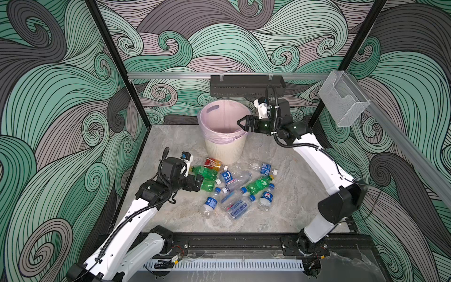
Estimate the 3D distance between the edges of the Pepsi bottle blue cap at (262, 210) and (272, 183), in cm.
16.3
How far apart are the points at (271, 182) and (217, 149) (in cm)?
34.7
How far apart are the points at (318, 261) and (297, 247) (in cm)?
8.8
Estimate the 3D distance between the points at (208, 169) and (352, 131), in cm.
78.4
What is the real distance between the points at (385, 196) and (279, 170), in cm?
45.0
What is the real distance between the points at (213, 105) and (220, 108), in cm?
4.5
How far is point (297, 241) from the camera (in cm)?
74.9
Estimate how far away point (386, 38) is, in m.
0.709
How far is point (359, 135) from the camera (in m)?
0.839
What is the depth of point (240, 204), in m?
0.819
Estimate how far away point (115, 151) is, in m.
0.903
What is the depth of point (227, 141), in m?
0.823
